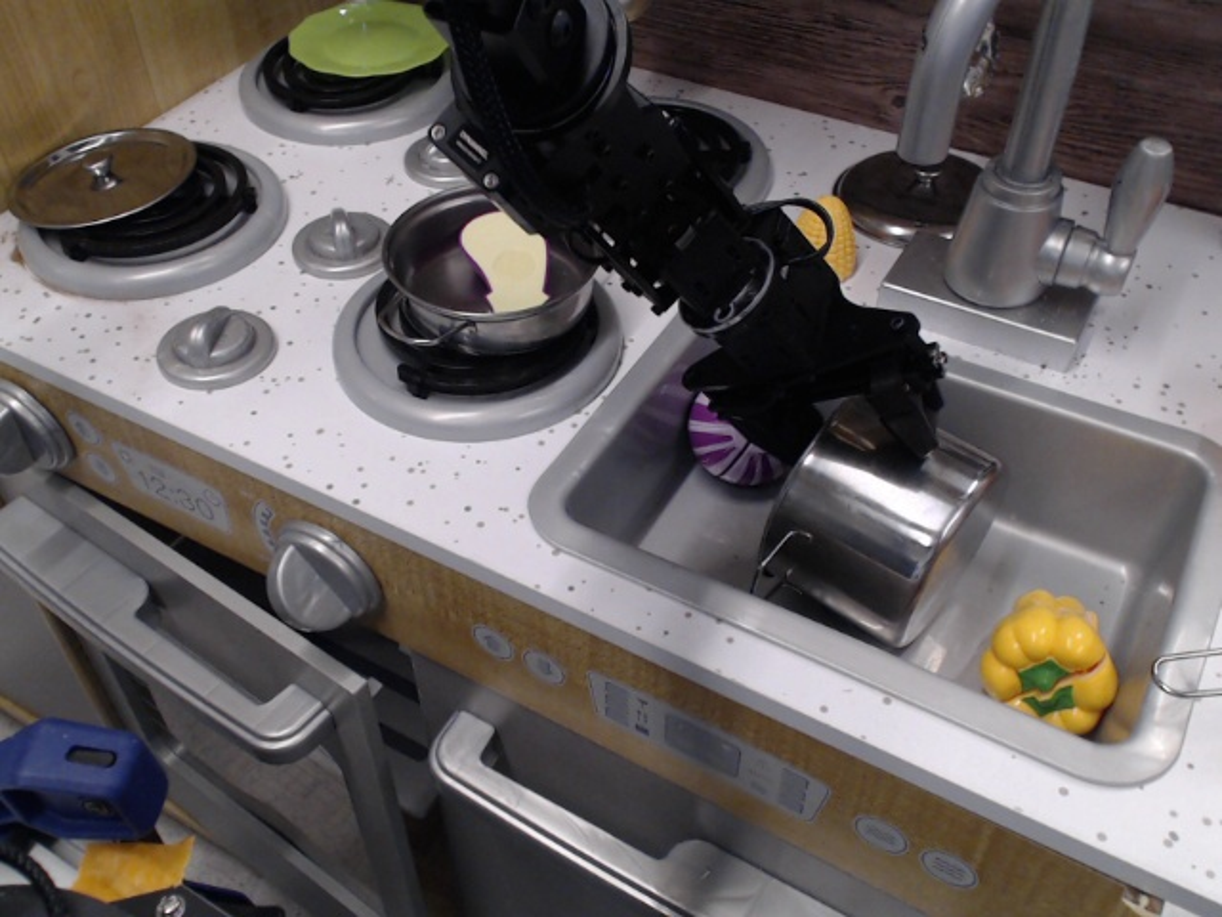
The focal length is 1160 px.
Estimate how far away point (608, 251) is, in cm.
37.1
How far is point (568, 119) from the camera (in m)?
0.292
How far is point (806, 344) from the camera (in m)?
0.421
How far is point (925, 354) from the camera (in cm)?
41.8
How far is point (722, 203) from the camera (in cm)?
39.6
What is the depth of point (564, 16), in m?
0.270
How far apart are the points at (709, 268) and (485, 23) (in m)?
0.148
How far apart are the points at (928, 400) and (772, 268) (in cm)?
10.0
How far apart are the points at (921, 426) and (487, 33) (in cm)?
24.2
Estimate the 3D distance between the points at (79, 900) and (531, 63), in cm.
21.4
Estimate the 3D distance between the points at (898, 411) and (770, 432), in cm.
5.7
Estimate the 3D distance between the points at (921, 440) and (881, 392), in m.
0.036
